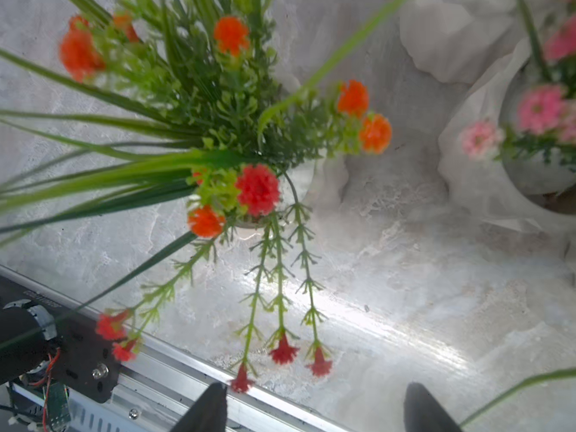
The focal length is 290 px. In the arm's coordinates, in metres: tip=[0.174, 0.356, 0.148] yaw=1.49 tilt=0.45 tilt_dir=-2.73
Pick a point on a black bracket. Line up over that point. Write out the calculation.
Black bracket: at (77, 346)
Spot straight below the gripper: (360, 290)
Gap right in the picture ≈ -0.281 m
Gap up in the picture ≈ -0.071 m
Picture right, in the arm's axes = (cos(yaw), sin(yaw)) = (cos(1.49), sin(1.49)) = (0.081, 0.997)
Picture up, in the arm's axes = (-sin(yaw), cos(yaw)) = (-0.997, 0.081)
Move = gap right × picture right + gap up × picture up = -0.281 × (0.081, 0.997) + (-0.071) × (-0.997, 0.081) = (0.048, -0.286) m
Goal = tip + move = (0.174, 0.356) + (0.048, -0.286) = (0.222, 0.070) m
Length of the move = √(0.048² + (-0.286)²) = 0.290 m
Lined up to begin with (within 0.02 m)? 0.290 ≥ 0.02, so no
